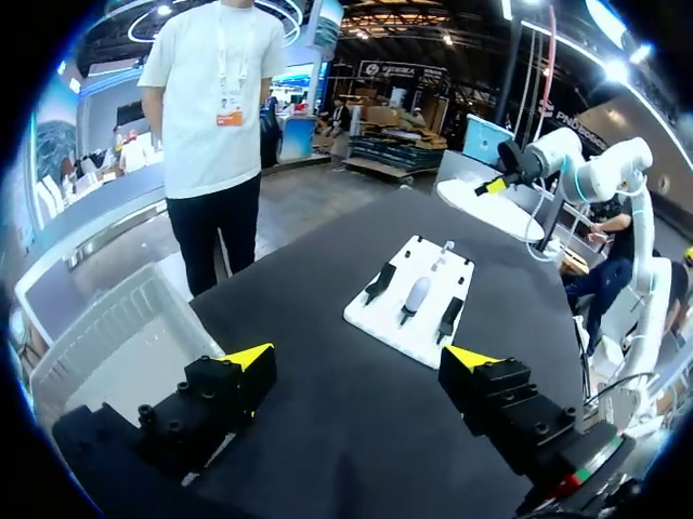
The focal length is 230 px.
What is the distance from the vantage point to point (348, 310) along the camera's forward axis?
1.019 ft

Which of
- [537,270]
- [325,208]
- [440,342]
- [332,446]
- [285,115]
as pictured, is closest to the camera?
[332,446]

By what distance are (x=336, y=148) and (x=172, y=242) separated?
2991 mm

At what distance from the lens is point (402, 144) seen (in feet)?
8.972

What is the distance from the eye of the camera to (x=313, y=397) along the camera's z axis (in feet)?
0.683

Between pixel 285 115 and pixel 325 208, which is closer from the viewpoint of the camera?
pixel 325 208

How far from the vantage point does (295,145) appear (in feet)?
9.376

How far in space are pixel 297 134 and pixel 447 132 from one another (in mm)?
3539

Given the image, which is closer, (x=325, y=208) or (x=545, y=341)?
(x=545, y=341)

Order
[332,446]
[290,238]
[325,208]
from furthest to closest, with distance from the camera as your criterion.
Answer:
1. [325,208]
2. [290,238]
3. [332,446]

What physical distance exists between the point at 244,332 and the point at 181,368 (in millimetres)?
102

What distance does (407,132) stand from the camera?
8.794 ft

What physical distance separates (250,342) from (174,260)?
162.2 cm

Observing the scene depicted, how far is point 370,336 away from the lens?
288mm

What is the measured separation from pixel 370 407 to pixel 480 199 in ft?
3.683

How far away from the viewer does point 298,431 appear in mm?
174

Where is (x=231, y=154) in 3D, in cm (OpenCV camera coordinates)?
(-36.8, -32.4, 53.8)

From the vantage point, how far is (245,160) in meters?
0.595

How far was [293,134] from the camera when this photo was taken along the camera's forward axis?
2.736 metres

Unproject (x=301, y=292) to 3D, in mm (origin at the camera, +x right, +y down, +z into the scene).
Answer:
(-82, 42, 332)

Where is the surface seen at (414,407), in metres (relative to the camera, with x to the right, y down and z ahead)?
(0.064, 0.160, 0.213)

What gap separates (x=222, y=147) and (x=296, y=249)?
0.414 metres

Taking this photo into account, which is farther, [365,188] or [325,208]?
[365,188]
